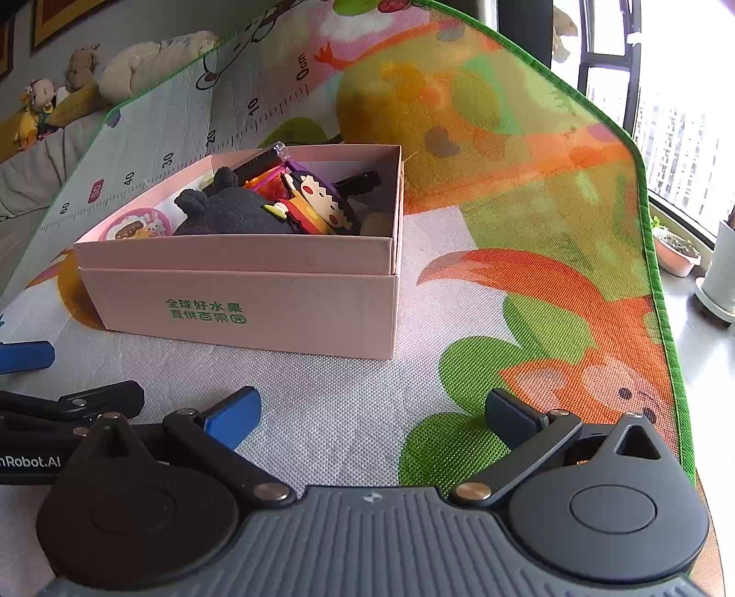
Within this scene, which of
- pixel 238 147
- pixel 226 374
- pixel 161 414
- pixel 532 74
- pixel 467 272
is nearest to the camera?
pixel 161 414

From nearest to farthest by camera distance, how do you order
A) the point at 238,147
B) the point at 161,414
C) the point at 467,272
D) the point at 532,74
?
the point at 161,414 < the point at 467,272 < the point at 532,74 < the point at 238,147

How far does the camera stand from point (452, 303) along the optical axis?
8.39 inches

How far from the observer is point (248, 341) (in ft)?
0.571

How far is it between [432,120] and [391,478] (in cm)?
34.2

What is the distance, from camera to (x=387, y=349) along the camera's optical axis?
16.9cm

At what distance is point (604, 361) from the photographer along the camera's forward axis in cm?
16.9

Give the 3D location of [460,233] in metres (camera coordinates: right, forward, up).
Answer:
(0.078, 0.289, 0.066)

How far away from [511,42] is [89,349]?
500 millimetres

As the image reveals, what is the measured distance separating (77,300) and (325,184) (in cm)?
23.7

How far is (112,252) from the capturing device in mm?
148

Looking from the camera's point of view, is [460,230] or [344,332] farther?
[460,230]

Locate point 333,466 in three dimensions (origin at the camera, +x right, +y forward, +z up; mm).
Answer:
(-16, 127, -64)

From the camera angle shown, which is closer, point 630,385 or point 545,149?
point 630,385

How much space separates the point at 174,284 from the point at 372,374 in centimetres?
11.2

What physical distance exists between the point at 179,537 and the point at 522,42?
1.116 m

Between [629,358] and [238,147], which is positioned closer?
[629,358]

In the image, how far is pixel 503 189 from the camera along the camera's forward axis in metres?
0.308

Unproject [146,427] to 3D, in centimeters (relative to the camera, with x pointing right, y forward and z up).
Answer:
(-6.5, 7.9, -3.4)

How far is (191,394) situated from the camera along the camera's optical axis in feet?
0.499

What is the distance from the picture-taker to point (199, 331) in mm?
174

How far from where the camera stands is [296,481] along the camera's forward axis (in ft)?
0.398
